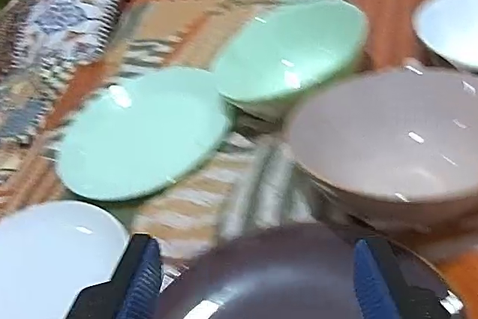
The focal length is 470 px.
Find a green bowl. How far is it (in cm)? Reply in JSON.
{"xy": [290, 58], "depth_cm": 44.9}
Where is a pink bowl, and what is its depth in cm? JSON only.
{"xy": [410, 141], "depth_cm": 31.4}
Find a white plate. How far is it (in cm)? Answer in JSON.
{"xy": [20, 276], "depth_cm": 33.5}
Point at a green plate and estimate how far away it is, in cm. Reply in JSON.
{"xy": [140, 133], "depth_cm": 45.3}
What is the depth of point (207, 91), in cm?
46.5
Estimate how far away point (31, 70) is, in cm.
76.3
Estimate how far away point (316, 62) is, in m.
0.44
